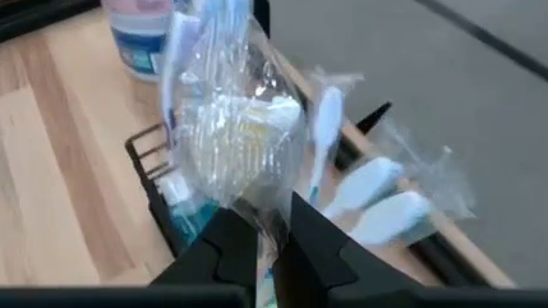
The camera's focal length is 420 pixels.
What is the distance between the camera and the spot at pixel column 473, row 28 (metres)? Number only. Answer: 1.902
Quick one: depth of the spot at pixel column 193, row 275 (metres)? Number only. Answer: 0.061
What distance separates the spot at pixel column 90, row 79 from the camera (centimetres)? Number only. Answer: 45.8
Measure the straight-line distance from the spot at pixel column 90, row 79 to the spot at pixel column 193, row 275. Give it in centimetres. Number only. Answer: 45.8
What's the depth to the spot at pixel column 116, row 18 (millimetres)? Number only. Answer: 389
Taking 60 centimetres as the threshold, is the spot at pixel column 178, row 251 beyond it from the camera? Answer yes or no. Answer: No.
